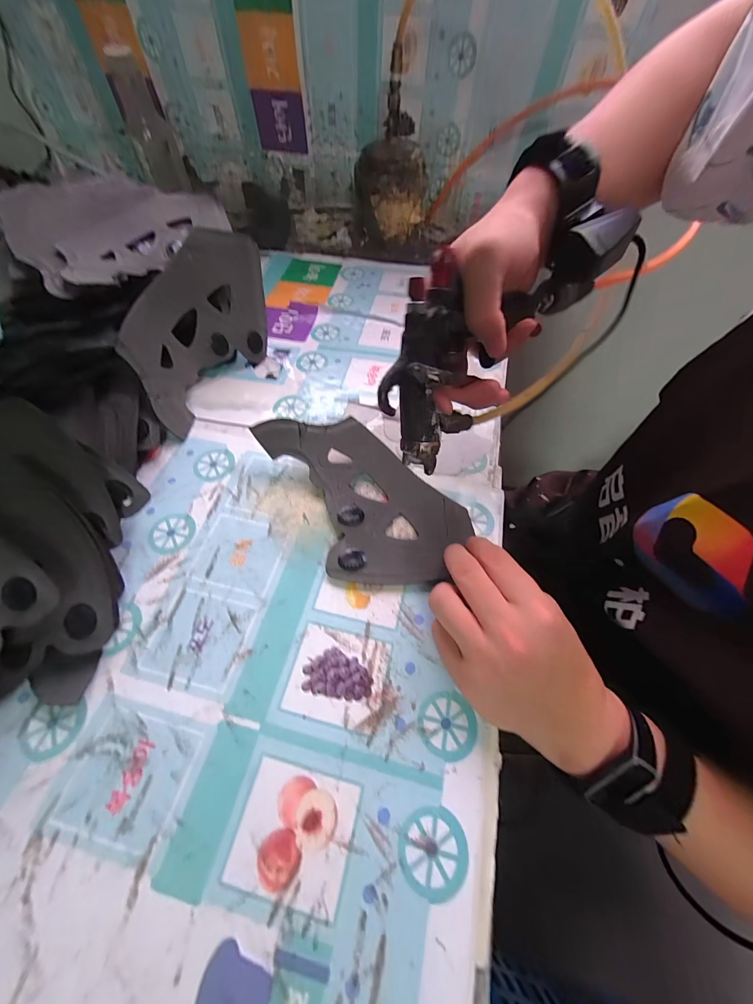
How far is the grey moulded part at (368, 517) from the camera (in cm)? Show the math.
Endpoints: (257, 423), (446, 580)
Physical size ≈ 22.5 cm
Size in pixels = √((446 − 257)² + (580 − 423)²) = 246 px
Focal length ≈ 350 px
Distance from the camera = focal length × physical size / size in pixels = 350 × 22.5 / 246 = 32.0 cm
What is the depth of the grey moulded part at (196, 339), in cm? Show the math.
Endpoints: (259, 251), (136, 375)
Physical size ≈ 18.6 cm
Size in pixels = √((259 − 136)² + (375 − 251)²) = 175 px
Distance from the camera = focal length × physical size / size in pixels = 350 × 18.6 / 175 = 37.2 cm
